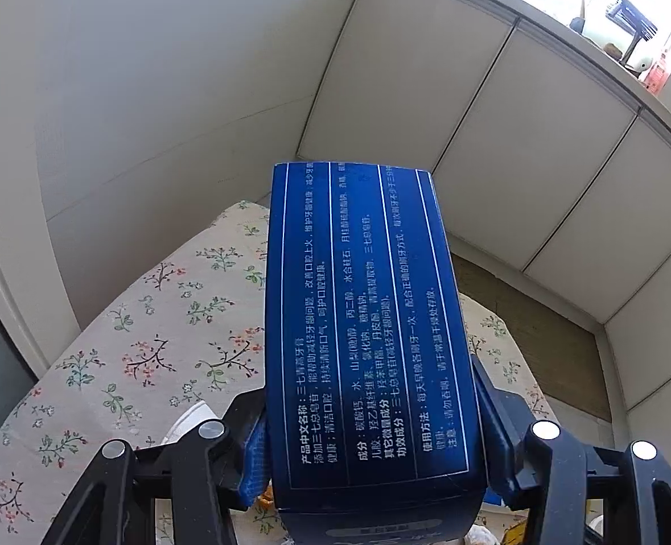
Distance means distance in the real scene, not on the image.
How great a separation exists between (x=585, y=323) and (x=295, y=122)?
45.94 inches

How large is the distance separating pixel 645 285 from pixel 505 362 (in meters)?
0.85

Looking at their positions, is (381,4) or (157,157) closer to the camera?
(157,157)

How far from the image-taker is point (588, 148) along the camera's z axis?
2.307 feet

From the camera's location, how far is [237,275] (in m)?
0.41

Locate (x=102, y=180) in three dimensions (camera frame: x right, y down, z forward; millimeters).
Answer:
(-319, -122, 387)

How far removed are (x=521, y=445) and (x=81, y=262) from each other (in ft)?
1.77

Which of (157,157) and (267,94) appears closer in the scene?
(157,157)

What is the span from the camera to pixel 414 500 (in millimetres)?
74

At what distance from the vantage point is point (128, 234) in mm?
498

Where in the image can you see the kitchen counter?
[666,110]

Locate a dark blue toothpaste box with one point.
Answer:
(365, 314)

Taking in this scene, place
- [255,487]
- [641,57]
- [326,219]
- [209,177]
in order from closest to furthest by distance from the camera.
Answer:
1. [255,487]
2. [326,219]
3. [209,177]
4. [641,57]

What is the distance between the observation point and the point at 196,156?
0.58 meters

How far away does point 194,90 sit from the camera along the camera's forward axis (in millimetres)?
469

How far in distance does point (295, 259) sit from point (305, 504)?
0.234 ft

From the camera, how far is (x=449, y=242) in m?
1.06

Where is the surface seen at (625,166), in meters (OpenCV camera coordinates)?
(0.771, -0.297, 0.676)

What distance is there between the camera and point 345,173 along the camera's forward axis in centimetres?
12.5
